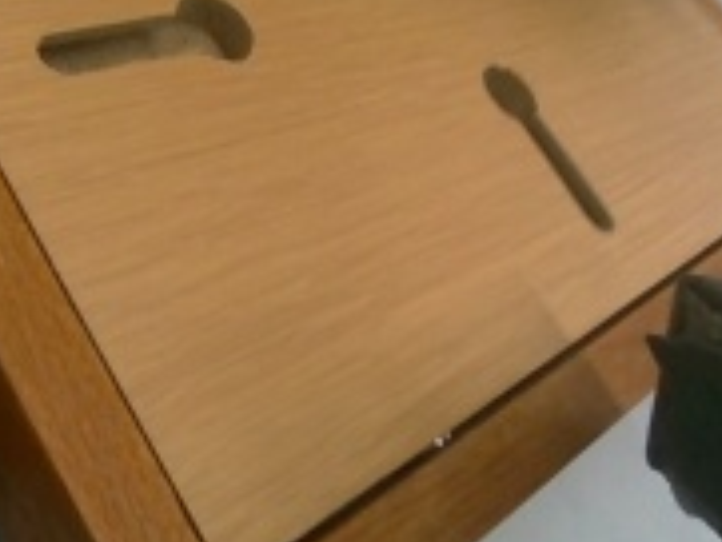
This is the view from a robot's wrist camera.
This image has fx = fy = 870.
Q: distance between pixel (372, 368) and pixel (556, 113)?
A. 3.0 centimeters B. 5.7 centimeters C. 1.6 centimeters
B
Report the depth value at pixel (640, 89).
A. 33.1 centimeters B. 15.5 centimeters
B
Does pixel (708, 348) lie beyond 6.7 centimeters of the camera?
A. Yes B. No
A
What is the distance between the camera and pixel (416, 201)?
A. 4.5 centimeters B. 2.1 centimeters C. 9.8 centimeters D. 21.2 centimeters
C
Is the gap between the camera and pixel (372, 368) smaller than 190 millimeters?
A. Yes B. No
A
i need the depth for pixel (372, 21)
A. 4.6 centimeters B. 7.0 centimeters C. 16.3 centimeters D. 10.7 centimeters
D
